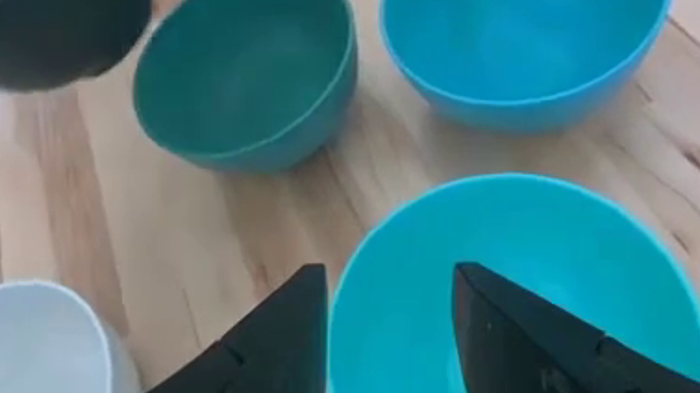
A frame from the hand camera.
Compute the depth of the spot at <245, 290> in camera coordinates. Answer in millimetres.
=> 374 mm
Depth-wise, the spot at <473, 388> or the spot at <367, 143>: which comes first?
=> The spot at <473, 388>
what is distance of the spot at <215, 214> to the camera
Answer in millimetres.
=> 407 mm
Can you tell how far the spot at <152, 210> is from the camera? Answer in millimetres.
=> 424 mm
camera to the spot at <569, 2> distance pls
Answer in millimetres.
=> 374 mm
